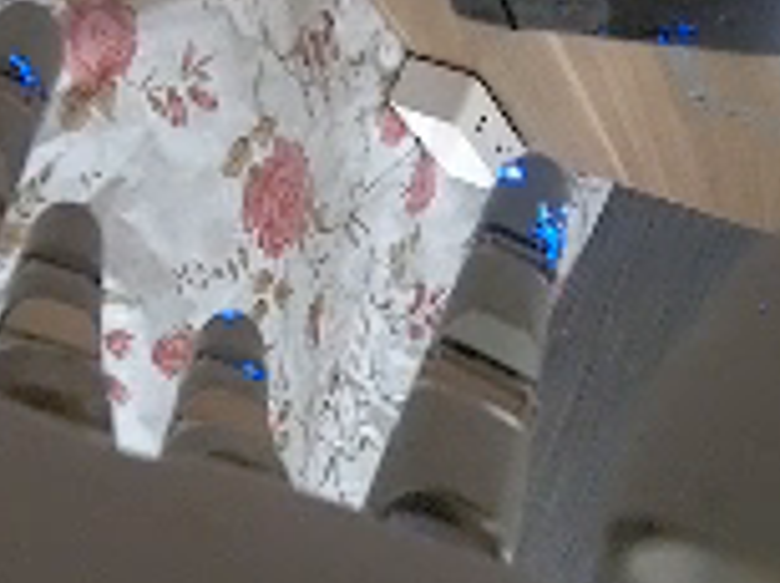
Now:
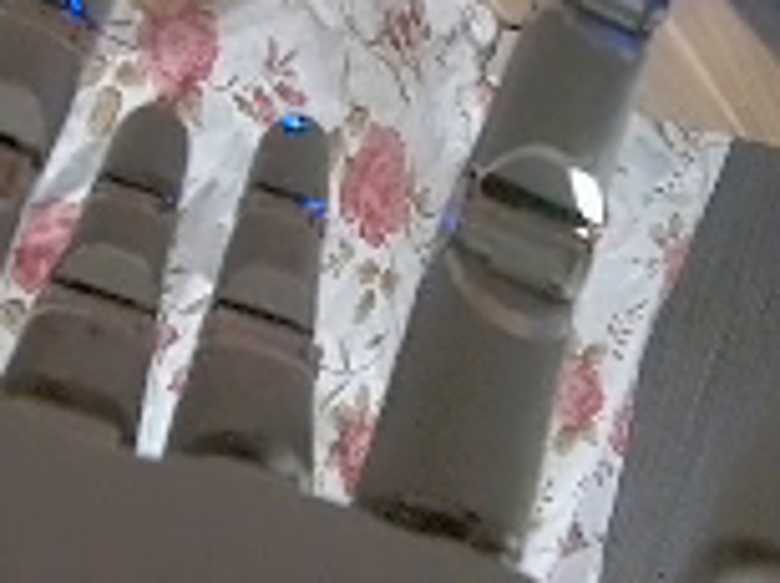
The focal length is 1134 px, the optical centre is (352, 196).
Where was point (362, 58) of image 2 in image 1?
[273, 70]
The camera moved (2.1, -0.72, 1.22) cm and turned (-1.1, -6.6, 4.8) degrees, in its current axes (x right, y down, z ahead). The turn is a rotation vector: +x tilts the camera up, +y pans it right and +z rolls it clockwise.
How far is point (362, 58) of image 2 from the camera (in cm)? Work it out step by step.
In image 1: (273, 70)
Lens distortion: small, but non-square pixels can throw off triangulation
Depth by eye ≈ 74.3 cm
